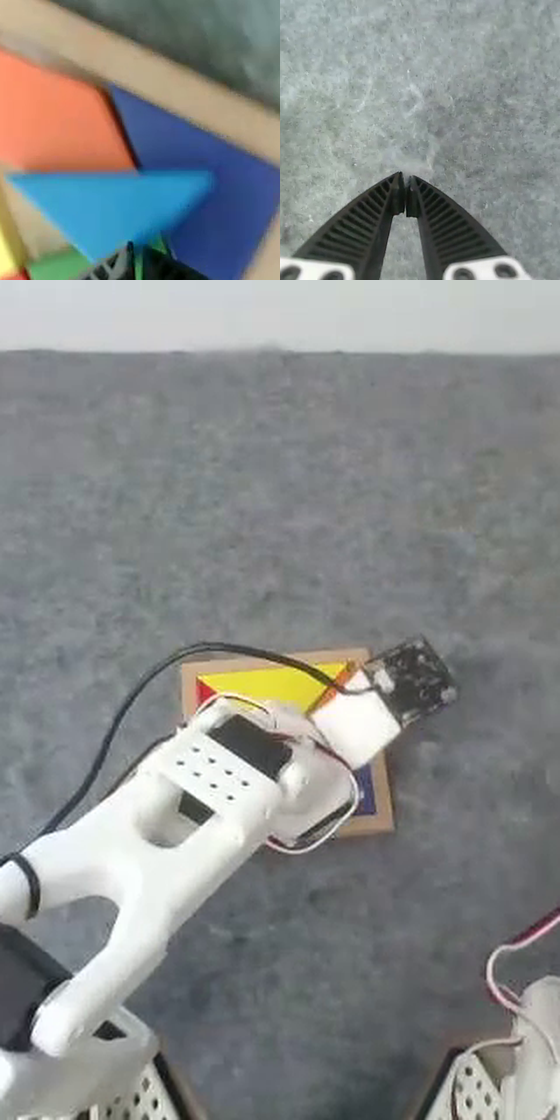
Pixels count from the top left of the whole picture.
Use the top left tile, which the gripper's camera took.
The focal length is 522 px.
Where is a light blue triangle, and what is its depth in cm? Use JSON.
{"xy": [113, 206], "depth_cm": 12.5}
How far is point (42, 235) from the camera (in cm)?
13.9
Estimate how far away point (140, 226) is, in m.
0.125
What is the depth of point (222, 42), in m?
0.128
